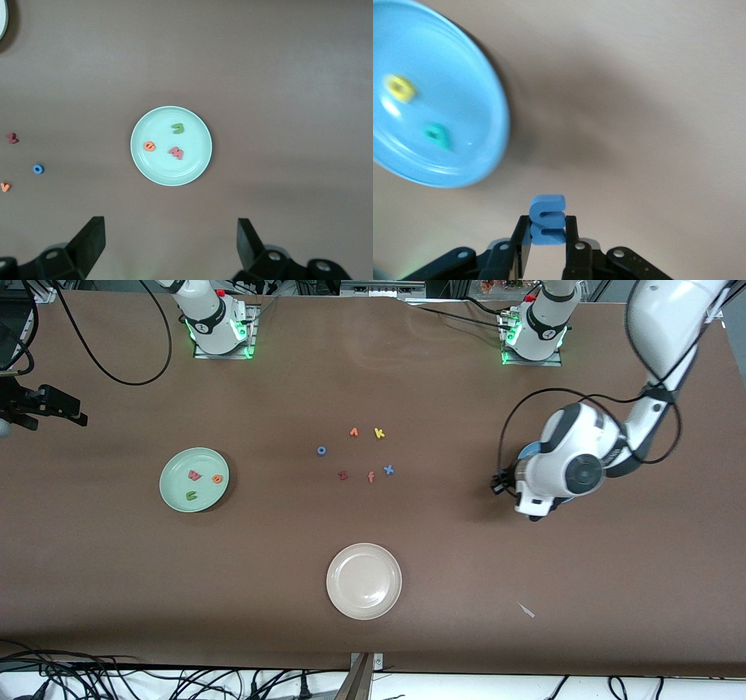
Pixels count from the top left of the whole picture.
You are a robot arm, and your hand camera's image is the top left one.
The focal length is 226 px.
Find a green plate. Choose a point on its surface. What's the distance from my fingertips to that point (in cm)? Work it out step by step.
Where the fingertips would meet: pixel (173, 222), depth ≈ 16.4 cm
Green plate: pixel (169, 171), depth ≈ 58.1 cm
Forward = object depth - fingertip depth = 58.1 - 16.4 = 41.7 cm
Right of the fingertips ≈ -3.7 cm
Down from the fingertips ≈ 2.0 cm
Straight-line distance = sqrt(forward^2 + right^2 + down^2) = sqrt(41.7^2 + (-3.7)^2 + 2.0^2) = 41.9 cm
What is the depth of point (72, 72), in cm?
55.3
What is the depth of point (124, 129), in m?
0.572
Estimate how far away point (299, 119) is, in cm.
54.0
